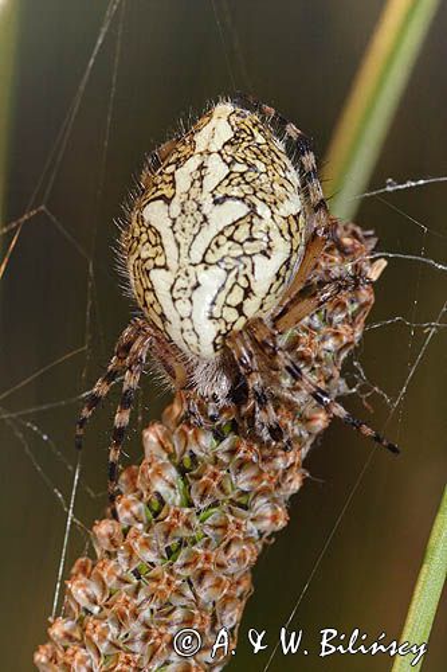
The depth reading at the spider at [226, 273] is 5.8 cm.
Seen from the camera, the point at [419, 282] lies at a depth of 6.1 cm.
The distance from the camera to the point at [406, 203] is 6.2 cm.
